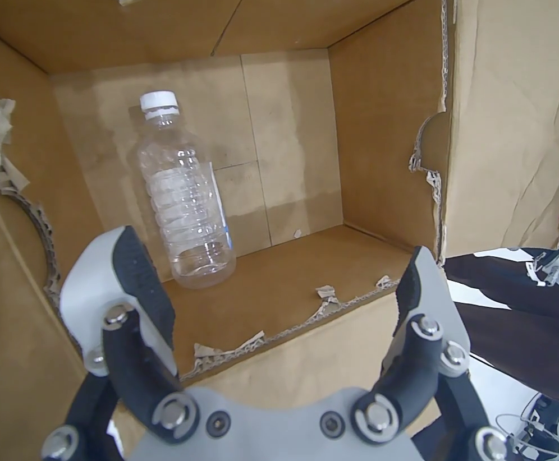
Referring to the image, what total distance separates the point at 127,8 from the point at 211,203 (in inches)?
6.12

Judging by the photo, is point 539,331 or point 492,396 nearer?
point 539,331

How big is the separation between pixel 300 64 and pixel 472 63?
17.8cm

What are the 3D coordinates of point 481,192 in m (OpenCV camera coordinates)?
(0.188, -0.035, 0.244)

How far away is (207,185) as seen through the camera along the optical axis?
0.26 meters

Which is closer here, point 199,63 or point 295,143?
point 199,63

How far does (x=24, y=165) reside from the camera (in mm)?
144

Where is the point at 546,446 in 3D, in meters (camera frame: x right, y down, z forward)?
(3.360, 2.703, 2.918)

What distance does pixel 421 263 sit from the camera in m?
0.11

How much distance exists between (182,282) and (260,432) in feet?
0.79

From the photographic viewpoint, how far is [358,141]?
320 millimetres

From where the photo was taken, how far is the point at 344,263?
28.4cm

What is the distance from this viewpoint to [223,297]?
260 mm

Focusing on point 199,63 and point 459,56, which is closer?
point 459,56

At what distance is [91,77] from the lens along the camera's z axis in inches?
9.34

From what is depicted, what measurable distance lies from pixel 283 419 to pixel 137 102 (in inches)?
11.64

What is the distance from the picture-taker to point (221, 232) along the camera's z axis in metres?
0.28
